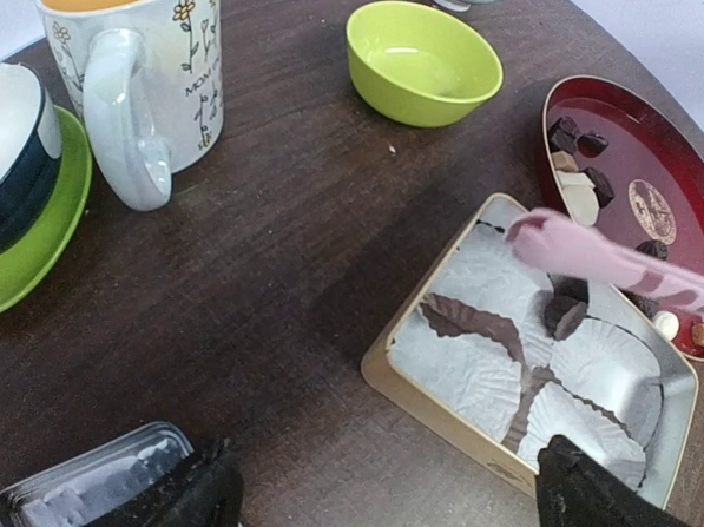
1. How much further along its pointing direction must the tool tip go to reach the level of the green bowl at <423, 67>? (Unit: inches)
Approximately 10.3 in.
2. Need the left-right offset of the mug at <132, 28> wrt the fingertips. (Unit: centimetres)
Left 9.7 cm.
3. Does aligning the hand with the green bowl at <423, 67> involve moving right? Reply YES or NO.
YES.
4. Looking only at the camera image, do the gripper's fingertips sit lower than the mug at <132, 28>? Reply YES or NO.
YES.
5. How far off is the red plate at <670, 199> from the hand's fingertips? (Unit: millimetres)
Approximately 407 mm.
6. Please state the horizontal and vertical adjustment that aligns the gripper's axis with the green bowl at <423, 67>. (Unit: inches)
Right 1.1 in; up 4.1 in.
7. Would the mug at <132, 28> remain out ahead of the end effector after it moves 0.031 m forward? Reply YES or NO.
YES.
